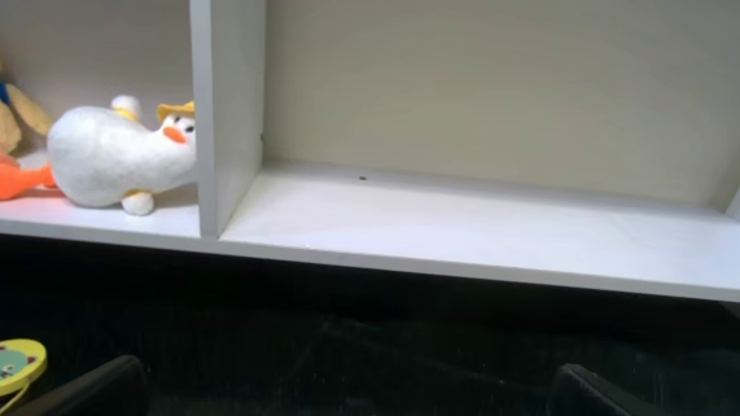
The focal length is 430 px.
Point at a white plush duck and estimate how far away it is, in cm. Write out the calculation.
Position in the image: (119, 162)
Endpoints: (82, 205), (92, 106)
Apparent size = √((92 - 82)² + (205 - 106)²) = 100 px
Actual size ≈ 7.3 cm
Distance from the camera = focal length × actual size / apparent size = 430 × 7.3 / 100 = 31.4 cm
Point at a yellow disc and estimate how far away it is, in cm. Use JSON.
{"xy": [7, 363], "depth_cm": 27.9}
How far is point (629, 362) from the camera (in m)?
0.371
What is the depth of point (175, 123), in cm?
30.9
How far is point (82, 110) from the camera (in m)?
0.304
